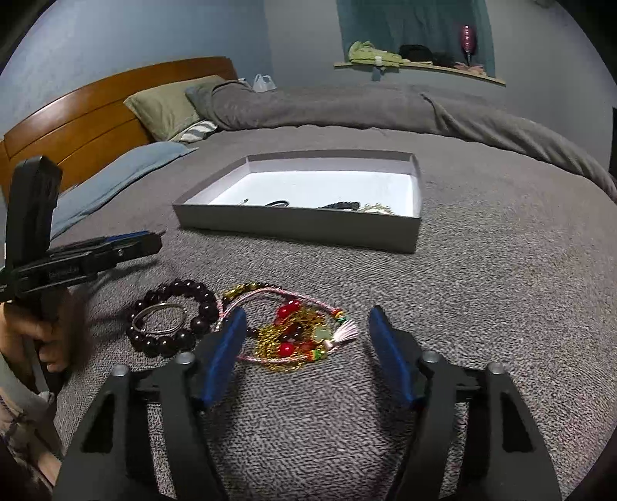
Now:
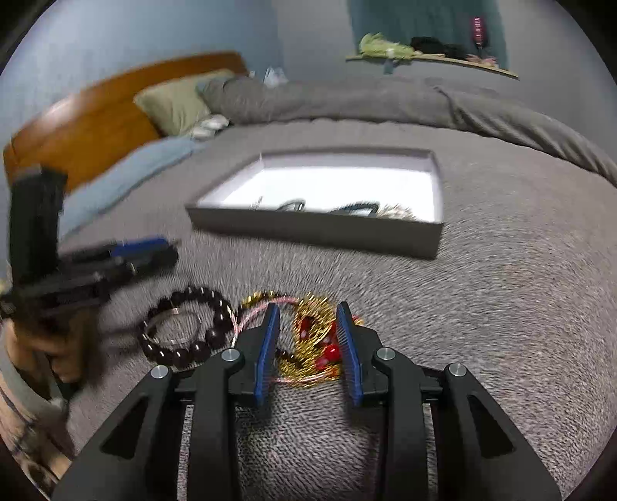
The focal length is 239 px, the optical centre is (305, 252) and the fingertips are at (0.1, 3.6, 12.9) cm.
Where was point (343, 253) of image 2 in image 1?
[325, 249]
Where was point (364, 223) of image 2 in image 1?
[344, 219]
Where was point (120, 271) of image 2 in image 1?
[107, 250]
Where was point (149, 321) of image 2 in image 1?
[136, 314]
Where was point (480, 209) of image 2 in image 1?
[460, 207]
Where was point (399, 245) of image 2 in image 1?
[378, 240]
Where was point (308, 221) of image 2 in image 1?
[291, 217]
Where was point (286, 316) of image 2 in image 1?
[268, 308]
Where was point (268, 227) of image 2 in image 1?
[253, 225]
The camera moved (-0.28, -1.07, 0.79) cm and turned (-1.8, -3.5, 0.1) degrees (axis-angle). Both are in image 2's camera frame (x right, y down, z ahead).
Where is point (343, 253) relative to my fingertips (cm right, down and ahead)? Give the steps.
Same point in image 1: (325, 249)
Lens distortion: small
With the camera's turn undone = (325, 249) rotated by (1.8, 3.5, -0.1) degrees = (340, 241)
Disparity in y = 241 - 253 = -12 px
Pixels from centre = 241 - 252 = -11 px
Depth = (focal length * move down - pixels from centre * move ahead) / disparity = (239 * (-1.07) - (-11) * 0.79) / (-12) = (-255.73 - (-8.69)) / (-12) = -247.04 / (-12) = 20.6 cm
Right of the camera = (x - centre x) * depth / focal length = (343 - 305) * 20.6 / 239 = 3.3 cm
Down from the camera = (y - centre y) * depth / focal length = (253 - 252) * 20.6 / 239 = 0.1 cm
Offset = (right, down, depth) - fingertips = (3.3, 0.1, 20.6) - (0.1, 3.6, 12.9) = (3.2, -3.5, 7.7) cm
Between the fingers? no
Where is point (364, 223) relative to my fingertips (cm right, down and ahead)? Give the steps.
Same point in image 1: (344, 219)
Lens distortion: small
With the camera's turn undone = (344, 219) rotated by (1.8, 3.5, -0.1) degrees = (359, 211)
Disparity in y = 211 - 223 = -12 px
Pixels from centre = 211 - 252 = -41 px
Depth = (focal length * move down - pixels from centre * move ahead) / disparity = (239 * (-1.07) - (-41) * 0.79) / (-12) = (-255.73 - (-32.39)) / (-12) = -223.34 / (-12) = 18.6 cm
Right of the camera = (x - centre x) * depth / focal length = (364 - 305) * 18.6 / 239 = 4.6 cm
Down from the camera = (y - centre y) * depth / focal length = (223 - 252) * 18.6 / 239 = -2.3 cm
Offset = (right, down, depth) - fingertips = (4.6, -2.3, 18.6) - (0.1, 3.6, 12.9) = (4.5, -5.9, 5.7) cm
Between the fingers? no
